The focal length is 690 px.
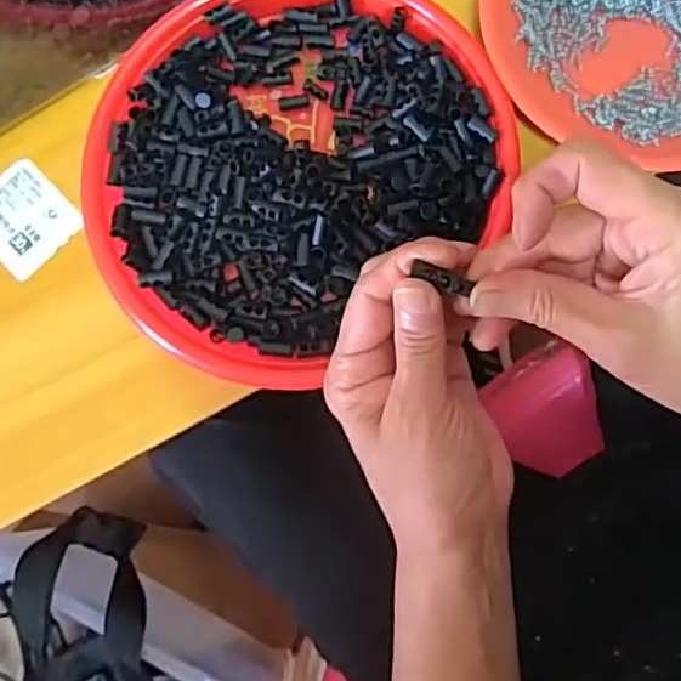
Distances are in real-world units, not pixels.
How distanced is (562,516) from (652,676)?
4.32 inches

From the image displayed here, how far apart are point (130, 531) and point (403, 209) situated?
39.0 cm

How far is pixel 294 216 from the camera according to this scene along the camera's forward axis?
1.272 ft

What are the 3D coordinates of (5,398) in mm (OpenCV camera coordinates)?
(-183, 23, 435)

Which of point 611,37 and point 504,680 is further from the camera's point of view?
point 611,37

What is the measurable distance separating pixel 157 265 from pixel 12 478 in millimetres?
139

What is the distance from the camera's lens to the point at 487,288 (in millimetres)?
256

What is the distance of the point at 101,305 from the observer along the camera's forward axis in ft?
1.391

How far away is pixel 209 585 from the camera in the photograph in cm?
72.6

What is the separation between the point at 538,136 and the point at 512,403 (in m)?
0.283

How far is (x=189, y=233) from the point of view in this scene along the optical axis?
40.0cm

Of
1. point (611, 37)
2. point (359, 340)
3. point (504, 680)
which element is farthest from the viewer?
point (611, 37)

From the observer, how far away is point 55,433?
430 millimetres

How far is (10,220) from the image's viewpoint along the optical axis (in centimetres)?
43.3

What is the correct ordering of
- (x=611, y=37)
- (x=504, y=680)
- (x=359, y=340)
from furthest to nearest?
(x=611, y=37), (x=504, y=680), (x=359, y=340)

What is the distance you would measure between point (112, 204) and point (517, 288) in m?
0.253

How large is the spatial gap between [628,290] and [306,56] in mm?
258

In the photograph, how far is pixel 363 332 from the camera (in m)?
0.287

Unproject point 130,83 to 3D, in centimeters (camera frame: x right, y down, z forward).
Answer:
(-12.3, -15.6, 40.4)

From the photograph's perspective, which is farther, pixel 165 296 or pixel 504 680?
pixel 165 296

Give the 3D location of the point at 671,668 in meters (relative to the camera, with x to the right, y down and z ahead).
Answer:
(0.146, 0.136, 0.325)

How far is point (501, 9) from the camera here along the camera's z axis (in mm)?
374
